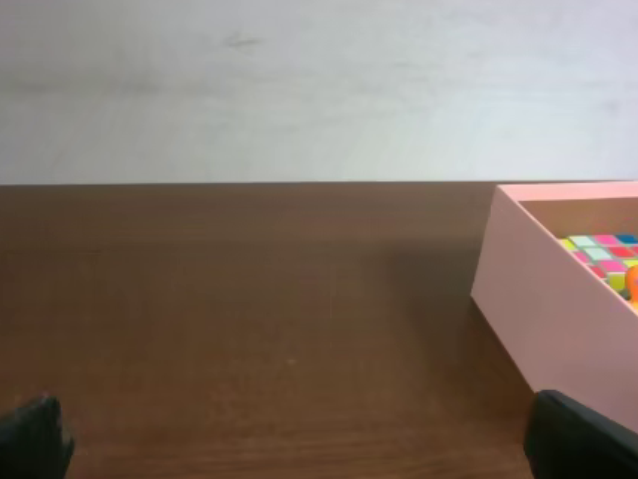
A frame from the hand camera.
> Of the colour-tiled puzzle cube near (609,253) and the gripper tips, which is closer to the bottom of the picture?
the gripper tips
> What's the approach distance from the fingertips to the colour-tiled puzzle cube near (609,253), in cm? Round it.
26cm
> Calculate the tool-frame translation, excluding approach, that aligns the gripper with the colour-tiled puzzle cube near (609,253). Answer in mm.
right: 235mm, down: 92mm
